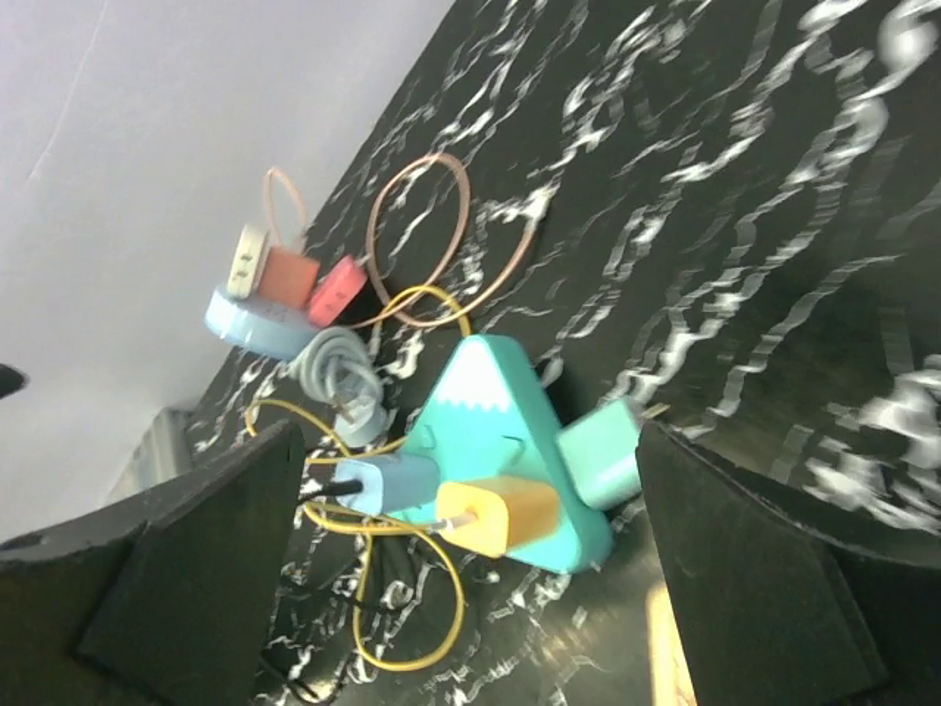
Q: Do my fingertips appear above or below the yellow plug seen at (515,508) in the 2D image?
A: Above.
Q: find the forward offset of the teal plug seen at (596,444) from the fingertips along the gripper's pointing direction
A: 6.8 cm.
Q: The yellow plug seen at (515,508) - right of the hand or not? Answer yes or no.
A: Yes.
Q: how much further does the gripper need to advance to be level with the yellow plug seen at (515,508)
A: 3.2 cm.
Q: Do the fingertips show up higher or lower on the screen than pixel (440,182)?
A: Lower.
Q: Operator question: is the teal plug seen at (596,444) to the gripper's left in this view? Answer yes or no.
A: No.
